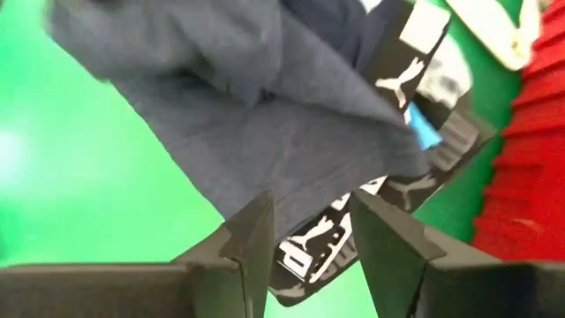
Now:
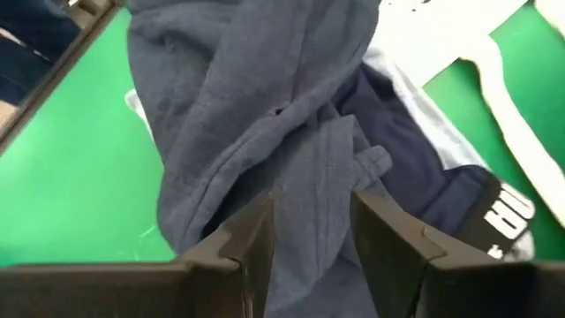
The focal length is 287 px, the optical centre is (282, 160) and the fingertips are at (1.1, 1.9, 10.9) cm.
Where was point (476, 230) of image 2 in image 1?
[393, 50]
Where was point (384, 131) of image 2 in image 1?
out of view
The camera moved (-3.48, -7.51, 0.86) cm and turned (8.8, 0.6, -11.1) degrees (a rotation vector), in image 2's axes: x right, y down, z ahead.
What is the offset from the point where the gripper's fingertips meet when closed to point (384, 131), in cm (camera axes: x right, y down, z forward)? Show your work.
Same point in image 1: out of view, so can't triangulate
Depth: about 20.4 cm
Right of the camera = (x - centre x) * depth / focal length = (384 - 282) * 20.4 / 287 = 7.3 cm
Down from the camera = (y - centre y) * depth / focal length = (131 - 160) * 20.4 / 287 = -2.1 cm
Offset = (right, down, depth) - fingertips = (7.3, -2.1, 20.4) - (1.1, 1.9, 10.9) = (6.2, -4.0, 9.5) cm
Would the fingertips close on that exact spot? no
